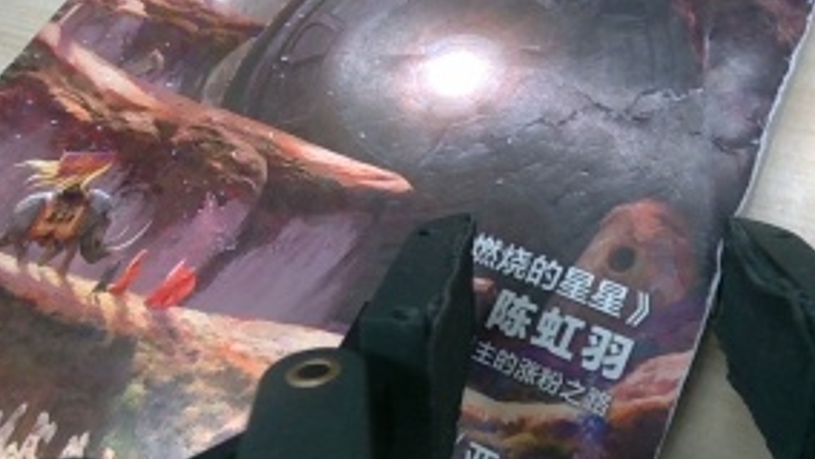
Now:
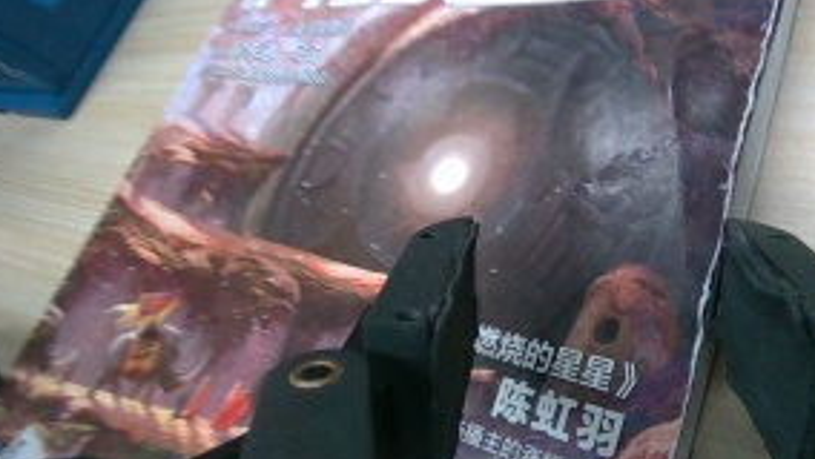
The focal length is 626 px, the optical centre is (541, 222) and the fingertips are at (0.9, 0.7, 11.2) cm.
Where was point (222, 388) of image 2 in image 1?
[162, 264]
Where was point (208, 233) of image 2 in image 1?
[156, 96]
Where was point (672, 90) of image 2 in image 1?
[709, 41]
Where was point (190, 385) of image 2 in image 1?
[121, 257]
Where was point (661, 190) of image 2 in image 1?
[689, 133]
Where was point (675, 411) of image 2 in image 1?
[687, 344]
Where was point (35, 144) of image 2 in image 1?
out of view
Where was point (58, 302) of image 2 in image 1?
out of view
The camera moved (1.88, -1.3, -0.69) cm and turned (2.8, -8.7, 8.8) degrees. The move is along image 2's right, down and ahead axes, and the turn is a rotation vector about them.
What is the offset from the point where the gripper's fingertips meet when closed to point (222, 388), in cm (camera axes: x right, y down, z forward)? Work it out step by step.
In image 1: (162, 264)
Lens distortion: small
Without the rotation = (162, 264) rotated by (-2.8, 8.7, -8.8) degrees = (292, 337)
Parallax in x = 292 - 222 = 70 px
Pixels from centre = 292 - 541 = -249 px
Depth = (focal length * move right - pixels from centre * move ahead) / parallax = (626 * 1.88 - (-249) * (-0.69)) / 70 = (1176.88 - 171.81) / 70 = 1005.07 / 70 = 14.4 cm
Right of the camera = (x - centre x) * depth / focal length = (222 - 541) * 14.4 / 626 = -7.3 cm
Down from the camera = (y - centre y) * depth / focal length = (388 - 222) * 14.4 / 626 = 3.8 cm
From the fingertips = (right, down, depth) - fingertips = (-7.3, 3.8, 14.4) - (0.9, 0.7, 11.2) = (-8.2, 3.1, 3.2) cm
Between the fingers? no
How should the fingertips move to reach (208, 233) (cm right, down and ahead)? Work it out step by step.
In image 1: (156, 96)
Lens distortion: small
Without the rotation = (156, 96) rotated by (-2.8, 8.7, -8.8) degrees = (267, 184)
Parallax in x = 267 - 208 = 59 px
Pixels from centre = 267 - 541 = -274 px
Depth = (focal length * move right - pixels from centre * move ahead) / parallax = (626 * 1.88 - (-274) * (-0.69)) / 59 = (1176.88 - 189.06) / 59 = 987.82 / 59 = 16.7 cm
Right of the camera = (x - centre x) * depth / focal length = (208 - 541) * 16.7 / 626 = -8.9 cm
Down from the camera = (y - centre y) * depth / focal length = (233 - 222) * 16.7 / 626 = 0.3 cm
From the fingertips = (right, down, depth) - fingertips = (-8.9, 0.3, 16.7) - (0.9, 0.7, 11.2) = (-9.8, -0.4, 5.5) cm
Between the fingers? no
